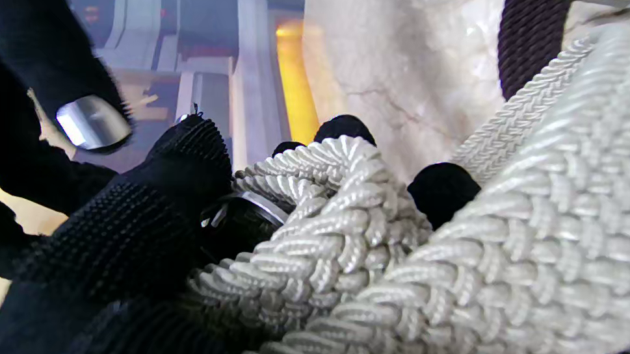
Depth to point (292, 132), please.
68.4 centimetres
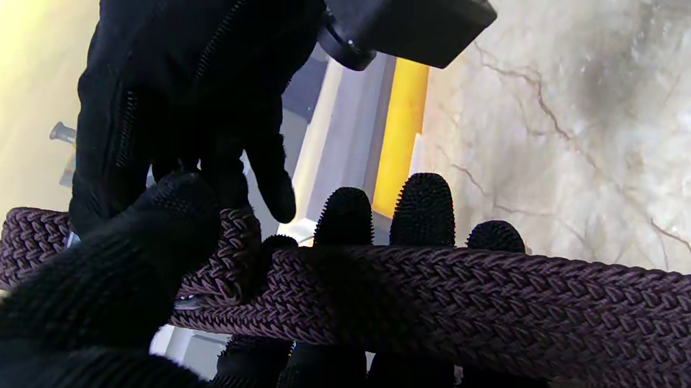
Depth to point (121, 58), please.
11.0 centimetres
